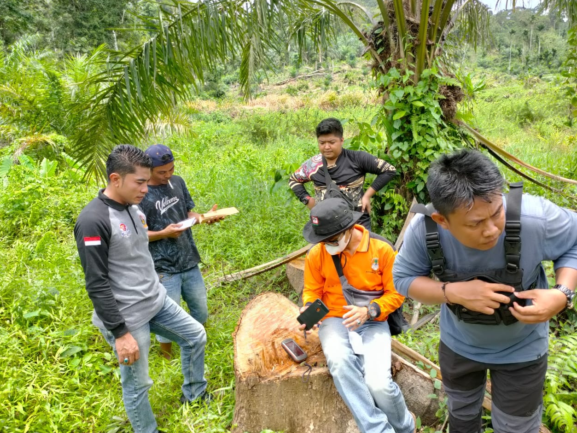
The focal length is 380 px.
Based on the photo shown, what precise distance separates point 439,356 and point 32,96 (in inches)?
362

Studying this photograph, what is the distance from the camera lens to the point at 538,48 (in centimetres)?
3829

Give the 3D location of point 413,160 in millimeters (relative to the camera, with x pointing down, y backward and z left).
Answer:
(-634, -4287, -1410)

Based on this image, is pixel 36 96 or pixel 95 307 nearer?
pixel 95 307

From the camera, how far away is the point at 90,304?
4.08 metres

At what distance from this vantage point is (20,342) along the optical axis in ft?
11.5

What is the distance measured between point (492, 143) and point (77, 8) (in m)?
18.4

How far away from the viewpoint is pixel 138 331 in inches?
93.4

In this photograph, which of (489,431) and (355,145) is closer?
(489,431)

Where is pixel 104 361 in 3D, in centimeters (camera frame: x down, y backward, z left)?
(130, -341, 165)

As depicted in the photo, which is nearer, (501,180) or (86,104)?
(501,180)

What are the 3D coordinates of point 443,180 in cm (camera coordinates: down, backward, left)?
(-13, -142, -58)

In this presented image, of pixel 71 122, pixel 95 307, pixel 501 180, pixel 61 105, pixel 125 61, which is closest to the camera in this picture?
pixel 501 180

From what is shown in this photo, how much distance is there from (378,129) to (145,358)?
11.4 ft

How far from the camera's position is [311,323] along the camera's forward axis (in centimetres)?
232

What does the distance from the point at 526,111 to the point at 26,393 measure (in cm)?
1576

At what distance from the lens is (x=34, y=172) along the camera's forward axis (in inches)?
275

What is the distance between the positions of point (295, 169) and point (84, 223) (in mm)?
3058

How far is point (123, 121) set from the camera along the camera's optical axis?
3758 millimetres

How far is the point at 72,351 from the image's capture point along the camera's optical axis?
3.38m

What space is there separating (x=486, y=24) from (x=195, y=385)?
20.5 feet

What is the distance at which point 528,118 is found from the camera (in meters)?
13.5

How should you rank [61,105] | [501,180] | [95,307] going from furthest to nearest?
[61,105] → [95,307] → [501,180]
